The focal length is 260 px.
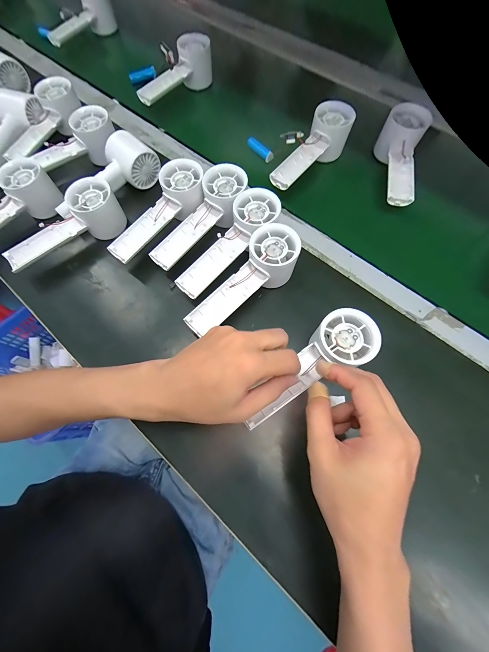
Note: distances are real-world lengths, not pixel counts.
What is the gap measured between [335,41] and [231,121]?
2.045ft

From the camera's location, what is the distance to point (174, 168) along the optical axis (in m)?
0.333

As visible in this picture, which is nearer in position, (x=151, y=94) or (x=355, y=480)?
(x=355, y=480)

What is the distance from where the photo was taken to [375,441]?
17.1cm

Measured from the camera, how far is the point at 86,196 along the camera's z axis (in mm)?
323

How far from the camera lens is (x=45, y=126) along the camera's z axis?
15.12 inches

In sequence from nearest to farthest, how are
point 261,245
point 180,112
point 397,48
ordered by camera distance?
point 261,245 < point 180,112 < point 397,48

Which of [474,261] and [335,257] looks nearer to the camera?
[335,257]

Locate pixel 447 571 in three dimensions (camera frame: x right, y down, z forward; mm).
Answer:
(189, 230, 247)

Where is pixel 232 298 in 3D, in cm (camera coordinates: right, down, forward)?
(-1.6, -3.4, 31.4)

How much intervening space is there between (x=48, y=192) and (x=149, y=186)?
0.446 ft

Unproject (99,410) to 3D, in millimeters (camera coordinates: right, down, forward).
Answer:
(-121, 70, 206)

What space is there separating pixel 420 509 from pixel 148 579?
0.306 meters

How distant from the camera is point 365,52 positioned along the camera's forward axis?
38.94 inches

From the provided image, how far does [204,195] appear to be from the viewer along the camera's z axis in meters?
0.334

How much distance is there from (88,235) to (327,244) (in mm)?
337

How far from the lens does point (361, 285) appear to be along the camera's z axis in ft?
1.112

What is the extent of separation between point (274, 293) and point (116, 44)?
750 mm

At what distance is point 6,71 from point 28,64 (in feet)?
0.373

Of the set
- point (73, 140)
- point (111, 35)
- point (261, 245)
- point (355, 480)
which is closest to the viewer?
point (355, 480)

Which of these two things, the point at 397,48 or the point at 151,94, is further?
the point at 397,48

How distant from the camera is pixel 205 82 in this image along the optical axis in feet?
1.595

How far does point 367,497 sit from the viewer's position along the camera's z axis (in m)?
0.169
